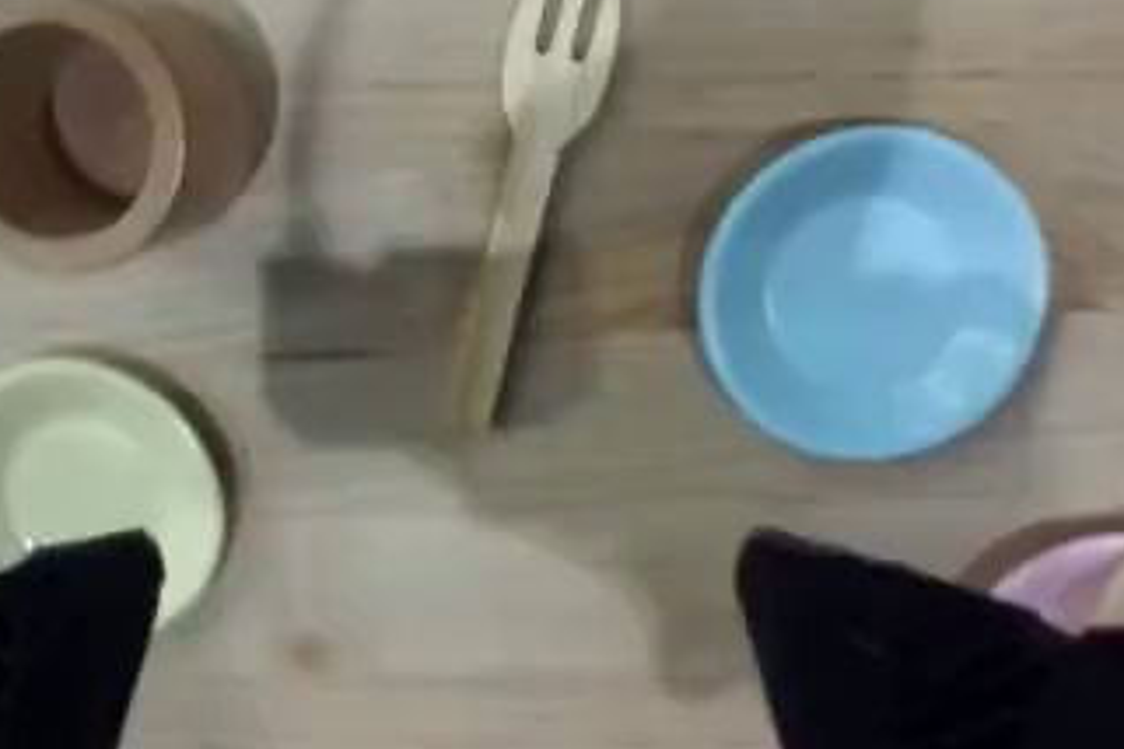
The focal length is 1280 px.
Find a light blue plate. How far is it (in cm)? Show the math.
Position in the image: (870, 302)
Edges: (702, 294), (1048, 294)
Size in pixels = 1048 − 702 = 346 px
True size ≈ 7.8 cm
Depth = focal length × true size ÷ size in pixels = 1280 × 7.8 ÷ 346 = 28.9 cm
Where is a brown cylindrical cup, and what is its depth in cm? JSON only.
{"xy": [92, 117], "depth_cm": 30.4}
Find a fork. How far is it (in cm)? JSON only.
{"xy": [558, 54], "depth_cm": 29.8}
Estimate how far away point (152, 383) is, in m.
0.338
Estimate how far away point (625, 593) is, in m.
0.340
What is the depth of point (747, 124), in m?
0.302
